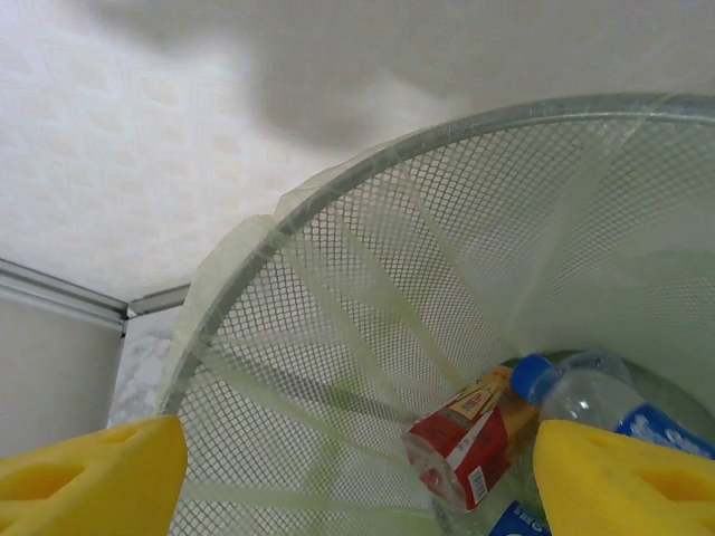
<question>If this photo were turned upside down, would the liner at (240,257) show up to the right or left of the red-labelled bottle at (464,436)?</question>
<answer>Right.</answer>
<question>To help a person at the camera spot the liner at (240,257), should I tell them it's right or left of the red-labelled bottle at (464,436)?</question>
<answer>Left.</answer>
